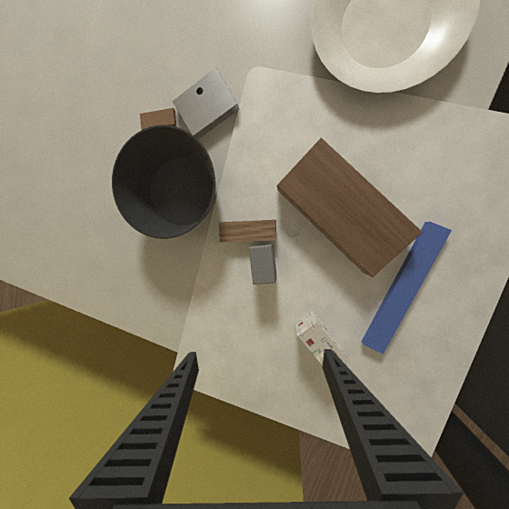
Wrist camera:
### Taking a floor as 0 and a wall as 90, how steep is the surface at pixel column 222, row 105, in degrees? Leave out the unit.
0

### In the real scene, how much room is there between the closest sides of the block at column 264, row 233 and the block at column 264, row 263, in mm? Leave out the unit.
6

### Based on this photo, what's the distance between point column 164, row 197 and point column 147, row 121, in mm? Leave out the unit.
120

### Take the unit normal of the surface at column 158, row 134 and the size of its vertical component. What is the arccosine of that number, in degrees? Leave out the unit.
73

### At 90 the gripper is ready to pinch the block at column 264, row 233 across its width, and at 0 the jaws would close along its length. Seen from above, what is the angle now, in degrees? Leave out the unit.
0

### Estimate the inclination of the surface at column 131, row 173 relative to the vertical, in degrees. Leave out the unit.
18

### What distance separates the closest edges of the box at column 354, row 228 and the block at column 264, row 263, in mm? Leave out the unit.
62

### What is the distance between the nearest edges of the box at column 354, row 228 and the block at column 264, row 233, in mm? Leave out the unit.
33

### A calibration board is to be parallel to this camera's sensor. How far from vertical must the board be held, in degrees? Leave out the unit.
81

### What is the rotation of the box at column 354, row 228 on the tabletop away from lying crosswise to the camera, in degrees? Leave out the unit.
44

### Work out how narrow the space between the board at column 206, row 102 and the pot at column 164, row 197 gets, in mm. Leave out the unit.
22

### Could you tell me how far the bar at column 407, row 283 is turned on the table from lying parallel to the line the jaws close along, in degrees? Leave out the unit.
65

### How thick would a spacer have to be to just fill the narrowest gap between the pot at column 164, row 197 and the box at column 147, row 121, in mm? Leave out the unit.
44

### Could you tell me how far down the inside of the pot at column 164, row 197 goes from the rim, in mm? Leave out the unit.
57

